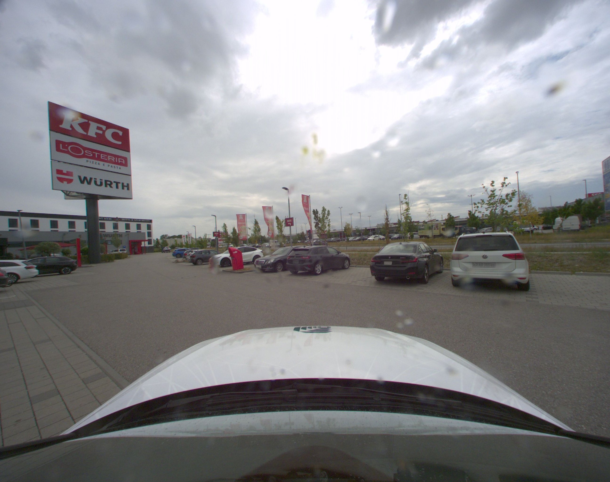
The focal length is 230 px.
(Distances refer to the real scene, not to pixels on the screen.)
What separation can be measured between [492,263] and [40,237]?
80.1 meters

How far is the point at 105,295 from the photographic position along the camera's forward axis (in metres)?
8.58

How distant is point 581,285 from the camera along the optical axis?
20.9 feet

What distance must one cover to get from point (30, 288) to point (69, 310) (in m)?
9.05

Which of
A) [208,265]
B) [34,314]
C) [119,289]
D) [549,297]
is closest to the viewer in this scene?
[549,297]

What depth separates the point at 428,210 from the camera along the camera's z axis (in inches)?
1643

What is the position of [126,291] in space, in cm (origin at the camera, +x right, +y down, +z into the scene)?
(-717, 203, 895)

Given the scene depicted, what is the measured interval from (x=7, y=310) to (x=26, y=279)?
11.4m

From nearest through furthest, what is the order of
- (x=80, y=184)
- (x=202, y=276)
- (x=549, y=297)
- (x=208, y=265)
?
1. (x=549, y=297)
2. (x=202, y=276)
3. (x=208, y=265)
4. (x=80, y=184)

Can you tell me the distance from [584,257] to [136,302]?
2171cm

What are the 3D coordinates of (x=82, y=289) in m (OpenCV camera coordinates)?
(-10.11, 2.20, 10.18)

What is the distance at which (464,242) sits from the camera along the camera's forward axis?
6.71 meters

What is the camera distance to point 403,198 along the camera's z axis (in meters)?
16.7

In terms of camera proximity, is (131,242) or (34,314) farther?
(131,242)

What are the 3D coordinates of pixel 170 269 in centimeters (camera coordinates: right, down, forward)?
(-1152, 247, 1893)

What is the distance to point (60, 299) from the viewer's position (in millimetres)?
8114

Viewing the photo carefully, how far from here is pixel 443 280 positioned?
8.26 metres

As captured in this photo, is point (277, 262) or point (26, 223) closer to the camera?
point (277, 262)

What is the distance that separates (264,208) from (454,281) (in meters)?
24.8

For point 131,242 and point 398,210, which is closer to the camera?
point 398,210

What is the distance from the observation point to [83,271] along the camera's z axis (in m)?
21.8

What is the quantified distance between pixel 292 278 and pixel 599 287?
380 inches

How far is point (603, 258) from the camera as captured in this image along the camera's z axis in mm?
12237
